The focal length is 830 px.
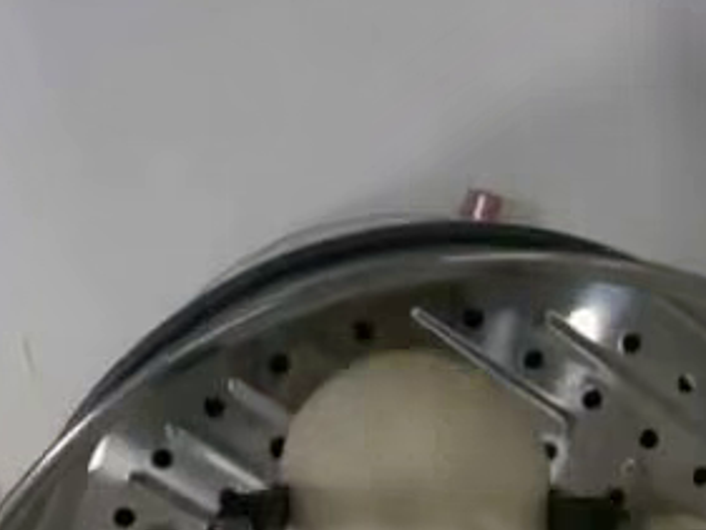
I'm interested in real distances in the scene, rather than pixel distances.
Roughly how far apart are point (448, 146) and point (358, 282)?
0.22 metres

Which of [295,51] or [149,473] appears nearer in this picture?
[149,473]

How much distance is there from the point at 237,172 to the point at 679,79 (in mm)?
222

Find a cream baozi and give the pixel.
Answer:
[415, 465]

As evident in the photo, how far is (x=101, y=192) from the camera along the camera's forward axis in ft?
1.27

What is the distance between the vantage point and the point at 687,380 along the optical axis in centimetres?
27.1

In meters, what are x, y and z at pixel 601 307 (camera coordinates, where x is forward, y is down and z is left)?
(0.260, 0.014, -0.080)

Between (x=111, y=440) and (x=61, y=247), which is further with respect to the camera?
(x=61, y=247)

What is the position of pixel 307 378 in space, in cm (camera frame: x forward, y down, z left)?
(25.3, 3.5, 1.4)

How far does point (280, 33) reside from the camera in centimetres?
38.9

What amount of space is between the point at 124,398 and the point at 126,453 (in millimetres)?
38

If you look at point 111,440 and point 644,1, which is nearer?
point 111,440

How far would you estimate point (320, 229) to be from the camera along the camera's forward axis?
1.305 feet

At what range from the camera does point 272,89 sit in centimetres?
39.1

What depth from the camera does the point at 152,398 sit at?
0.25 metres

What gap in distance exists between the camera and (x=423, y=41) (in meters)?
0.40

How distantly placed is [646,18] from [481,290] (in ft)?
0.72

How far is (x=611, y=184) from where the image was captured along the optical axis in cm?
40.9
